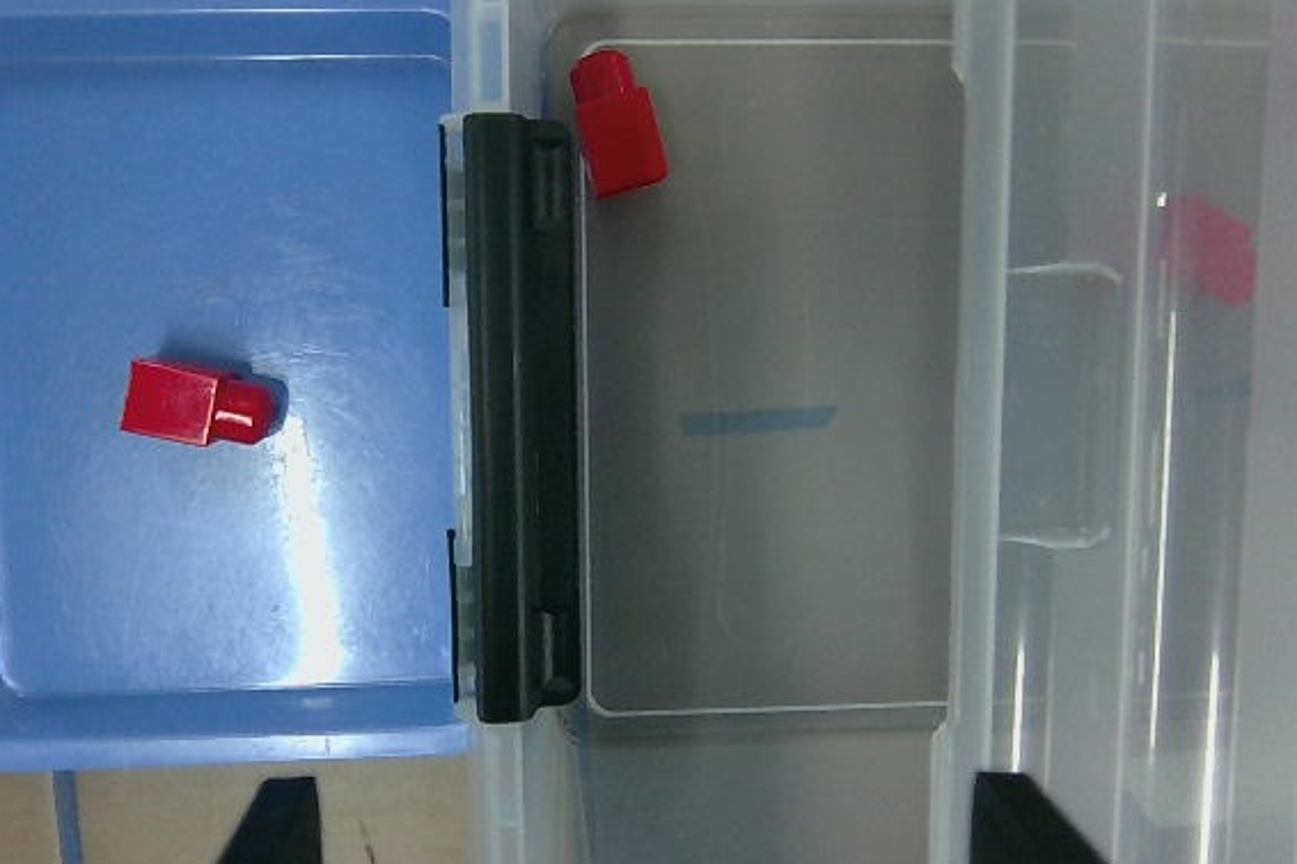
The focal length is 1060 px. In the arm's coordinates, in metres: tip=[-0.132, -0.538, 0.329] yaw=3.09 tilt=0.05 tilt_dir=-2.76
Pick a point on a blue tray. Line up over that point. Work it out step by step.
Blue tray: pixel (122, 170)
Where the gripper would land: (586, 544)
Gap right in the image: about -0.193 m
Gap up in the image: about 0.135 m
Image right, in the arm's axes = (cos(yaw), sin(yaw)) = (cos(3.09), sin(3.09)) = (-0.999, 0.052)
Image up, in the arm's axes = (-sin(yaw), cos(yaw)) = (-0.052, -0.999)
Move = gap right * image right + gap up * image up = -0.193 * (-0.999, 0.052) + 0.135 * (-0.052, -0.999) = (0.186, -0.145) m
Goal = tip + move = (-0.132, -0.538) + (0.186, -0.145) = (0.054, -0.683) m
Distance to move = sqrt(0.186^2 + (-0.145)^2) = 0.236 m
Lined up to begin with (within 0.02 m)? 0.236 >= 0.02, so no
